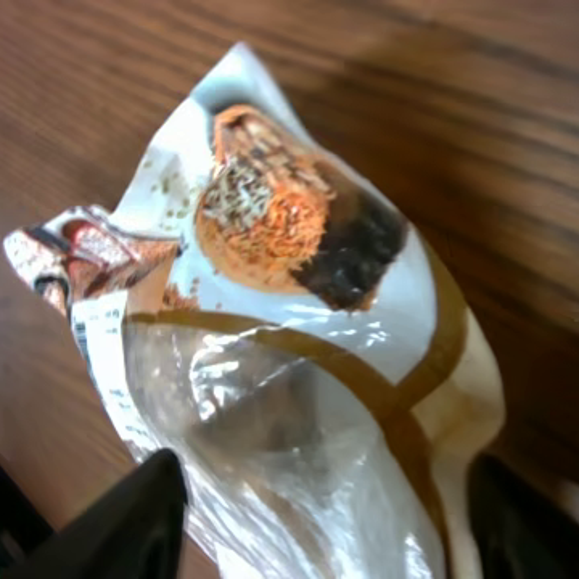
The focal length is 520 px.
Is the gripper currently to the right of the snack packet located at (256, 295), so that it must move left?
Yes.
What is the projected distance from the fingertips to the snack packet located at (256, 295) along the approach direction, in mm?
12
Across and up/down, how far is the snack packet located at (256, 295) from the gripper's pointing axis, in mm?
15 to the left, 31 up
